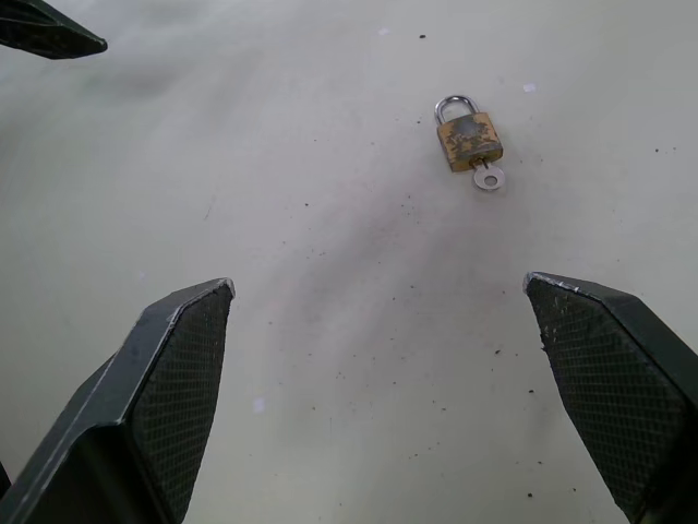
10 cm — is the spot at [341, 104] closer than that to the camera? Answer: no
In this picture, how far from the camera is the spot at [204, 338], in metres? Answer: 0.082
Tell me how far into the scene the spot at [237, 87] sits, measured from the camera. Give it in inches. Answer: 10.0
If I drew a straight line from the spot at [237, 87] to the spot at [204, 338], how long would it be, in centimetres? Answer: 21.0
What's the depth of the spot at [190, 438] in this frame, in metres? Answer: 0.072
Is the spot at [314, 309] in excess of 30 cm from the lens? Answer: no
